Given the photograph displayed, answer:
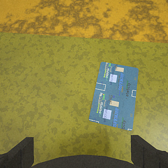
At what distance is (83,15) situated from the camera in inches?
8.64

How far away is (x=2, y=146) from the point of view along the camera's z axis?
0.501ft

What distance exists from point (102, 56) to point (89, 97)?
66 millimetres

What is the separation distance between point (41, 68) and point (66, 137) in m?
0.104

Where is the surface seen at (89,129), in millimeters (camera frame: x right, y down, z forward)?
(7, 56, 155)

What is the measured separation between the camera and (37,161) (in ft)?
0.478

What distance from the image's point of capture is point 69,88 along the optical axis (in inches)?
6.85

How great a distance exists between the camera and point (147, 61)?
183 mm

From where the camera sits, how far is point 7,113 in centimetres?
16.6

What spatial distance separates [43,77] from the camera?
0.182 m

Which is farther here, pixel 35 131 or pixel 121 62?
pixel 121 62

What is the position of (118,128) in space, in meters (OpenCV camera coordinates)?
(0.042, 0.055, 0.154)

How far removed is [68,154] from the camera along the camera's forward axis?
14.7 cm

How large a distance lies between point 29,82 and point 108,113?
11.8 centimetres

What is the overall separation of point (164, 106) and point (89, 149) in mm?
108

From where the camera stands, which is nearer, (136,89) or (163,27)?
(136,89)
